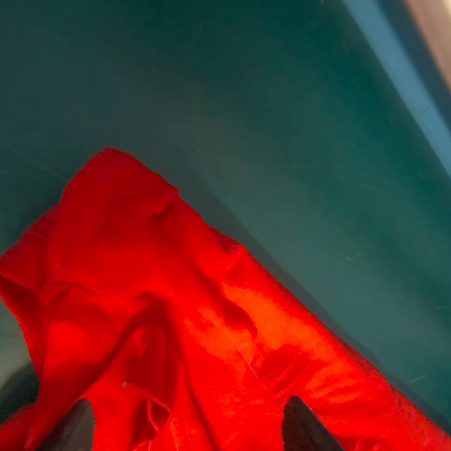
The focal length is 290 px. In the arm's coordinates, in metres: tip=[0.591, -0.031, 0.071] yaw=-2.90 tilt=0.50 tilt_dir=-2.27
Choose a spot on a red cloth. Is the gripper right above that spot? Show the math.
Red cloth: pixel (165, 331)
Going straight down, the gripper lands at: (154, 337)
Gap right in the picture ≈ 0.006 m
Gap up in the picture ≈ 0.000 m
Picture right, in the arm's axes = (cos(yaw), sin(yaw)) = (cos(-2.90), sin(-2.90)) = (-0.971, -0.239)
Picture up, in the arm's axes = (-sin(yaw), cos(yaw)) = (0.239, -0.971)
Move = gap right × picture right + gap up × picture up = 0.006 × (-0.971, -0.239) + 0.000 × (0.239, -0.971) = (-0.006, -0.001) m
Target = tip + move = (0.591, -0.031) + (-0.006, -0.001) = (0.585, -0.032) m
Distance to move = √((-0.006)² + (-0.001)²) = 0.006 m
Lined up (within 0.02 m)? 0.006 < 0.02, so yes
